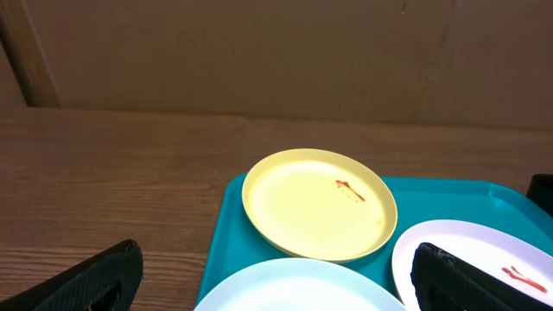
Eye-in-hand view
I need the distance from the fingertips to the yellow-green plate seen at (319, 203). That's about 275 millimetres.
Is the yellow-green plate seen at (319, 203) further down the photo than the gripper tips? No.
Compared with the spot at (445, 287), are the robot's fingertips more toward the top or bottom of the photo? The robot's fingertips are closer to the top edge than the spot at (445, 287).
